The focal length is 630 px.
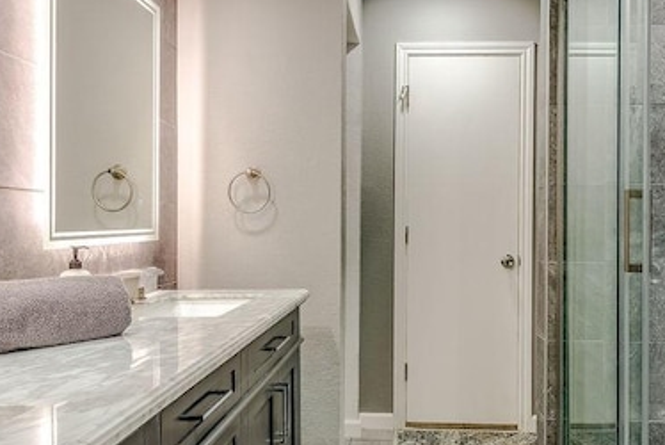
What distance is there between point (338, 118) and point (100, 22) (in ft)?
3.06

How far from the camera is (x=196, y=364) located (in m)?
1.12

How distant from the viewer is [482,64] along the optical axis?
347cm

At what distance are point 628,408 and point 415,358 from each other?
178cm

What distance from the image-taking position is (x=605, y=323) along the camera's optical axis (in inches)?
77.5

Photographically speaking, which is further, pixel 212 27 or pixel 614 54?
pixel 212 27

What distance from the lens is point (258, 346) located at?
1.69 metres

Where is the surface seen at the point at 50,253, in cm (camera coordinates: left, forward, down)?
(74, 175, 8)

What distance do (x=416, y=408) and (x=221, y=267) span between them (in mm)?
1547

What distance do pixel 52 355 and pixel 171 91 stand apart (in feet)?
5.03

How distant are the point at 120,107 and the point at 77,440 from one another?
1559 millimetres

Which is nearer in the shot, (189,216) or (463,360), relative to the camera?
(189,216)

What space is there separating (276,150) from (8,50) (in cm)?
114

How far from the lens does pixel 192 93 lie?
8.64 feet

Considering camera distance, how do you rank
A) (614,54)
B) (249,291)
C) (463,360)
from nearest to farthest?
1. (614,54)
2. (249,291)
3. (463,360)

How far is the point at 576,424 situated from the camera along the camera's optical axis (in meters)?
2.26

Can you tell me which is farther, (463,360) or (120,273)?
(463,360)

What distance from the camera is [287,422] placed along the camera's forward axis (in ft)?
6.70

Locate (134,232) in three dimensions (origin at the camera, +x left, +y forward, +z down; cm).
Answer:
(67, 223, 4)

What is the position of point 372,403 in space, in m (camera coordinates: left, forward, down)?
(-0.23, 3.52, 1.01)

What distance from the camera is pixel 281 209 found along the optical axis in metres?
2.57

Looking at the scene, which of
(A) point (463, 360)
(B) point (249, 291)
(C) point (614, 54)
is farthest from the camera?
(A) point (463, 360)

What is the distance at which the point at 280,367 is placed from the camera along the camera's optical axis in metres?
1.93
